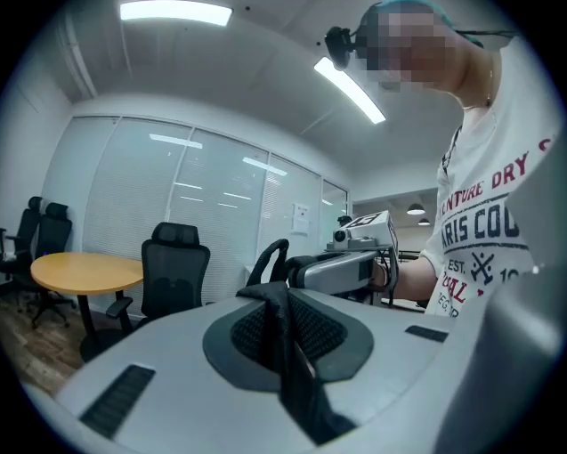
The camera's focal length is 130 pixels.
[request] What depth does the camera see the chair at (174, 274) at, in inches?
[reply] The camera is 30.4 in from the chair at (174, 274).
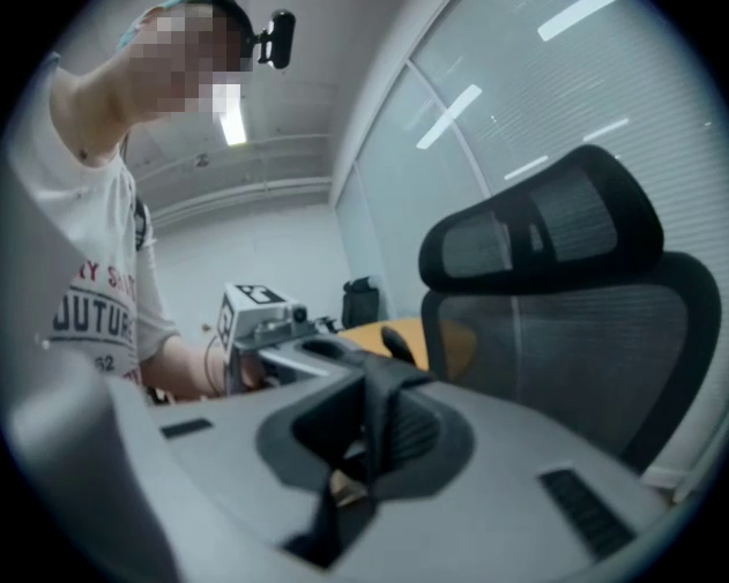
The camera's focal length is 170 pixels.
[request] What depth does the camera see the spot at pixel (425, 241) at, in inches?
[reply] The camera is 12.7 in from the spot at pixel (425, 241).
